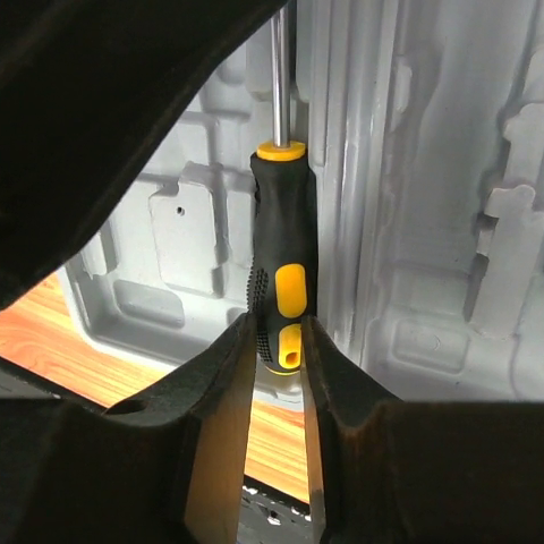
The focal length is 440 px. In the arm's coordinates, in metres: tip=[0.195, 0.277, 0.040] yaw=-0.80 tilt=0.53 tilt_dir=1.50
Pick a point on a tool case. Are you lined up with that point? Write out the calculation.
Tool case: at (483, 135)
Where the gripper would land: (277, 326)
Offset right in the picture ~ 0.053 m
Offset up in the picture ~ 0.064 m
Picture right, in the arm's axes = (cos(yaw), sin(yaw)) = (cos(-0.80), sin(-0.80)) = (0.697, -0.717)
Picture up, in the arm's axes = (-sin(yaw), cos(yaw)) = (0.717, 0.697)
Move = offset right * picture right + offset up * picture up = 0.053 * (0.697, -0.717) + 0.064 * (0.717, 0.697) = (0.083, 0.007) m
New position = tip + move = (0.195, 0.277) + (0.083, 0.007) = (0.278, 0.284) m
Length of the move = sqrt(0.083**2 + 0.007**2) = 0.083 m
Lined up (within 0.02 m)? 0.083 >= 0.02, so no
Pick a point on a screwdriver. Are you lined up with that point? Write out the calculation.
Screwdriver: at (283, 274)
Where the gripper would land: (277, 326)
Offset right in the picture ~ 0.003 m
Offset up in the picture ~ 0.021 m
Picture right, in the arm's axes = (cos(yaw), sin(yaw)) = (cos(-0.80), sin(-0.80)) = (0.697, -0.717)
Picture up, in the arm's axes = (-sin(yaw), cos(yaw)) = (0.717, 0.697)
Move = offset right * picture right + offset up * picture up = 0.003 * (0.697, -0.717) + 0.021 * (0.717, 0.697) = (0.017, 0.012) m
New position = tip + move = (0.195, 0.277) + (0.017, 0.012) = (0.212, 0.289) m
Length of the move = sqrt(0.017**2 + 0.012**2) = 0.021 m
Lined up (within 0.02 m)? 0.021 >= 0.02, so no
